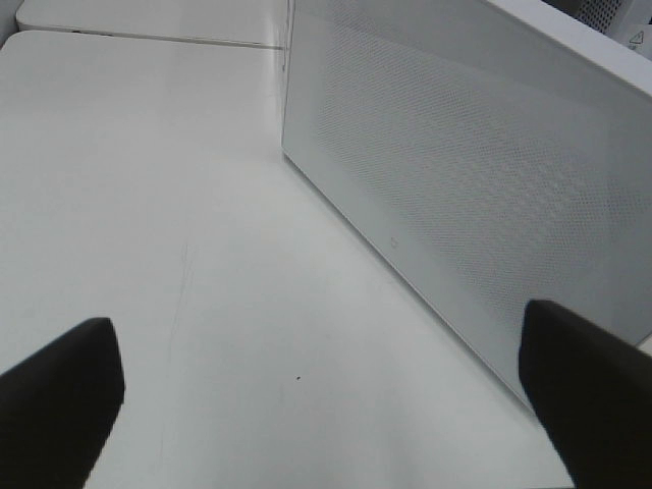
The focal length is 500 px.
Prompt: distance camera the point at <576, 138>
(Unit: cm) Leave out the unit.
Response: 23.2

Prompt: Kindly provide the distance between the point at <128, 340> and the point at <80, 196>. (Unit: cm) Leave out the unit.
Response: 15.5

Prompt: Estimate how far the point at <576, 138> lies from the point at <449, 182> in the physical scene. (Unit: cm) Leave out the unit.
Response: 8.8

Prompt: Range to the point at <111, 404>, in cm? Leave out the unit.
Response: 11.5

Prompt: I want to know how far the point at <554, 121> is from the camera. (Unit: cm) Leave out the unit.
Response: 23.7

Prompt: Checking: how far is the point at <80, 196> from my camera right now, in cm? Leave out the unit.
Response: 43.4

